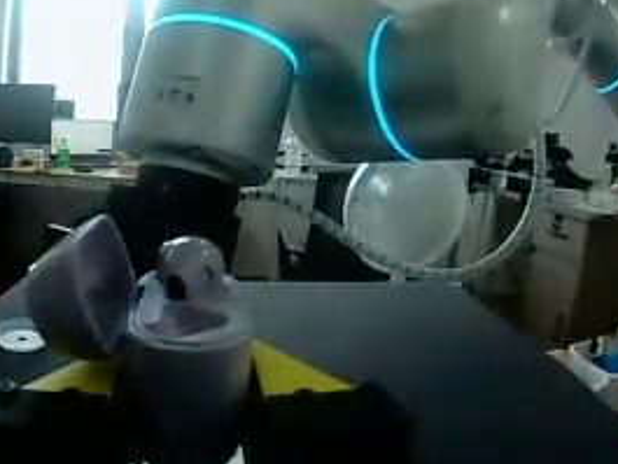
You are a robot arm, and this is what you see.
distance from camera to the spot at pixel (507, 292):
218.6 cm
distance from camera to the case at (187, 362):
8.9 cm
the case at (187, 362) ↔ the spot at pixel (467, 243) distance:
263.2 cm
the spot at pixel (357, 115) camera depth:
29.7 cm
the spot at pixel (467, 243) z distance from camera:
256.7 cm
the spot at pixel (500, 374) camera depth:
49.6 cm
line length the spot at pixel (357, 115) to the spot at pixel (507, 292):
213.3 cm
